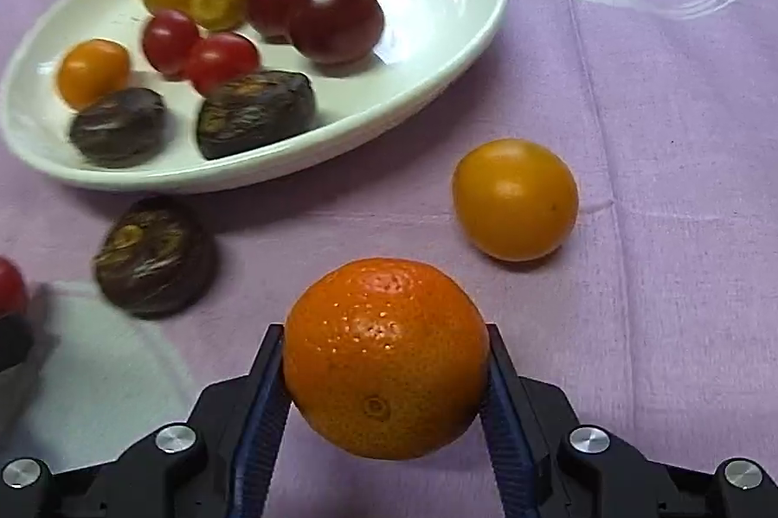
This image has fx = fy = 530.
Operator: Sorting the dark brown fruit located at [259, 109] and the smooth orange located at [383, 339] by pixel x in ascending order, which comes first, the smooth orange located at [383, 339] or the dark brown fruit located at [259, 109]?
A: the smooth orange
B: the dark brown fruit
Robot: B
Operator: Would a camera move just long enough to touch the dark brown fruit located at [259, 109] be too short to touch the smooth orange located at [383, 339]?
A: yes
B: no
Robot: B
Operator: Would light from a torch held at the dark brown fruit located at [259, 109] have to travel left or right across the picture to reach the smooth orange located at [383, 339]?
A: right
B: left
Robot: A
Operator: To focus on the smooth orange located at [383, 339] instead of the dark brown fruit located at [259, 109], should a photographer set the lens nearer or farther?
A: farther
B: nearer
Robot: B
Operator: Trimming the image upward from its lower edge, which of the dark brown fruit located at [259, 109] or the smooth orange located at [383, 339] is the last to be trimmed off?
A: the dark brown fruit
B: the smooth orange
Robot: A
